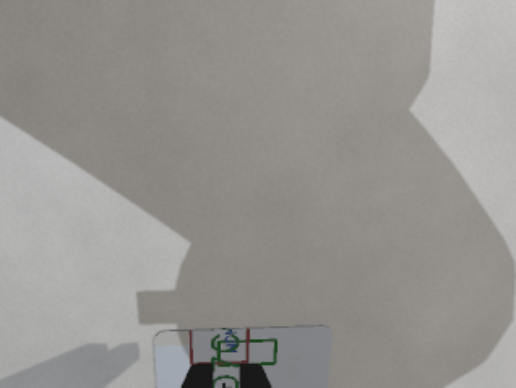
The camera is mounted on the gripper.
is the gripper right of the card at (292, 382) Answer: No.
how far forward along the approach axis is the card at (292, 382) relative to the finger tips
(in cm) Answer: Still 4.0 cm.
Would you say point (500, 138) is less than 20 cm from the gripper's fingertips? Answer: Yes.
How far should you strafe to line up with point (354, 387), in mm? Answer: Probably 42 mm right.
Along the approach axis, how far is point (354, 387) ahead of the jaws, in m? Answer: That'd be 0.042 m.
